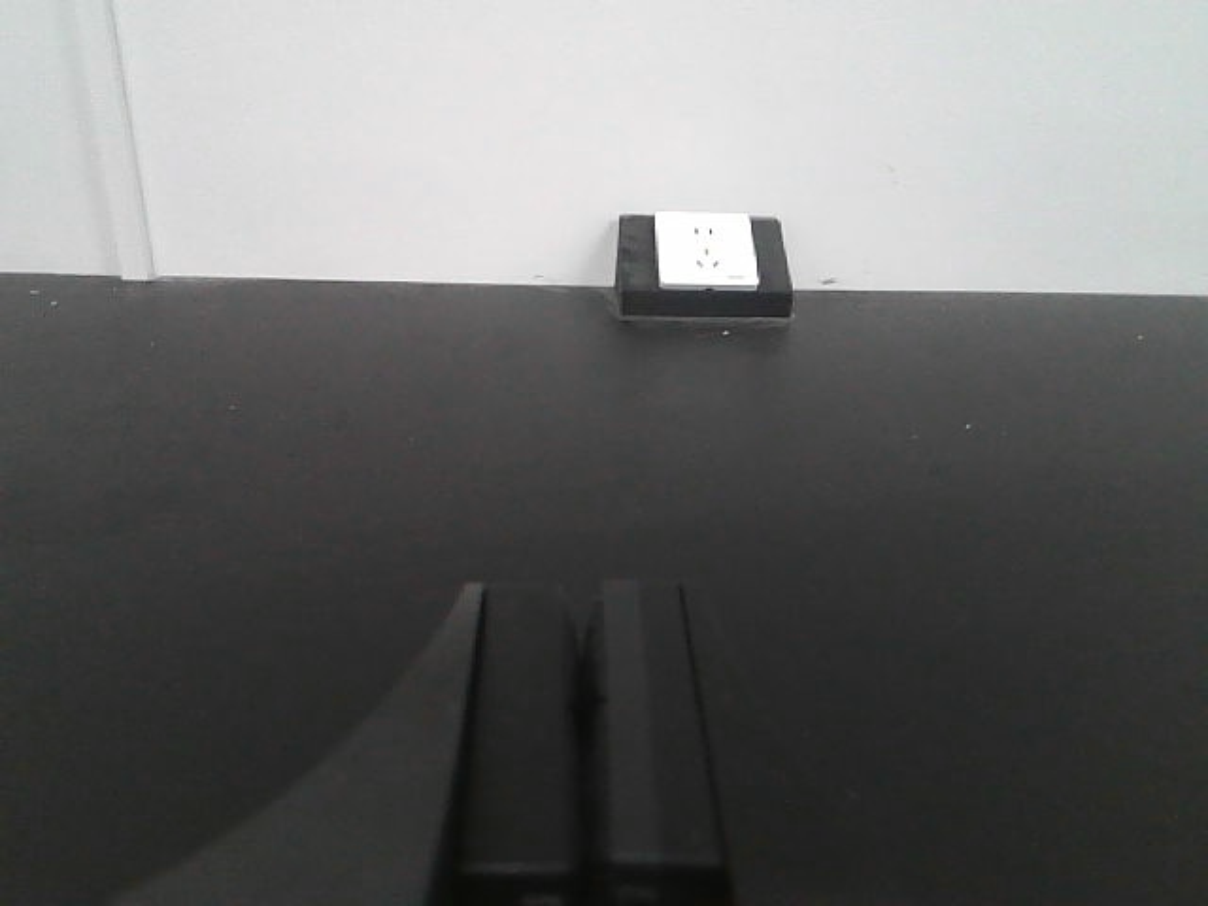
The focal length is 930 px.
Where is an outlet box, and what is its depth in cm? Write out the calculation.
Position in the image: (706, 250)
Opposite edges: (657, 251), (754, 251)
Size in the image = 754 - 657 = 97 px
Physical size ≈ 8.4 cm
Depth = focal length * physical size / size in the image = 930 * 8.4 / 97 = 80.5 cm
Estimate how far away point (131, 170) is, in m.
0.82
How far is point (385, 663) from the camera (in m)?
0.38
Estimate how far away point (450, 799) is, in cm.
7.6
